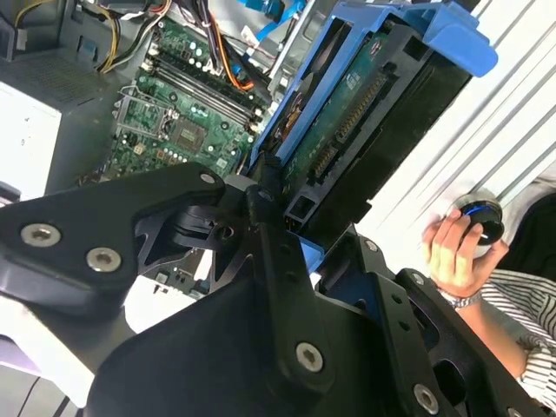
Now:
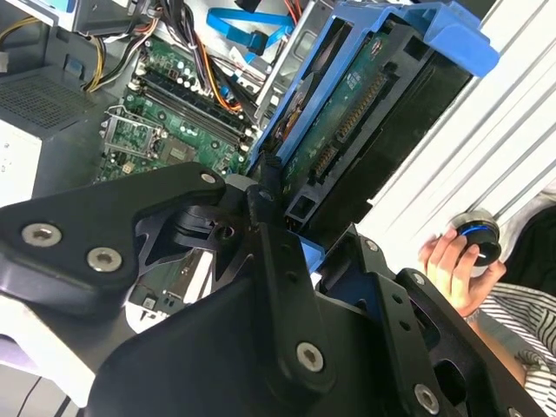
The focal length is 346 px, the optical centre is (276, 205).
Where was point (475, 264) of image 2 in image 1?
[478, 243]
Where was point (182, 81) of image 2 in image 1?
[194, 61]
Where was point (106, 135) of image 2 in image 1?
[118, 116]
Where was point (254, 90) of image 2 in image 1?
[263, 71]
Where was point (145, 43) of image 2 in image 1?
[158, 24]
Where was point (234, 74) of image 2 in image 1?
[245, 53]
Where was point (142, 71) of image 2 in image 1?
[155, 51]
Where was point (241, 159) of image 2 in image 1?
[250, 140]
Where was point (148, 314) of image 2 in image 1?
[161, 288]
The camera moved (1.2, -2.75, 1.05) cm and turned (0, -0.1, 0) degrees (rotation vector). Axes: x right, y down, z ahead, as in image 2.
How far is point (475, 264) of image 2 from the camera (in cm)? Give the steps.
In image 1: (478, 243)
Lens distortion: small
Corrected for the turn = (478, 243) rotated by (0, 0.1, 0) degrees = (479, 243)
Parallax in y = 243 - 264 = -21 px
Pixels from centre = 243 - 205 = 38 px
Depth = (focal length * move down - pixels from centre * move ahead) / parallax = (346 * (-2.75) - 38 * 1.05) / (-21) = (-951.5 - 39.9) / (-21) = -991.4 / (-21) = 47.2 cm
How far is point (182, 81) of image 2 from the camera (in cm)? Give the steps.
In image 1: (194, 61)
Lens distortion: small
Corrected for the turn = (194, 61) rotated by (0, 0.1, 0) degrees = (195, 61)
Parallax in y = 61 - 81 = -20 px
Pixels from centre = 61 - 205 = -144 px
Depth = (focal length * move down - pixels from centre * move ahead) / parallax = (346 * (-2.75) - (-144) * 1.05) / (-20) = (-951.5 - (-151.2)) / (-20) = -800.3 / (-20) = 40.0 cm
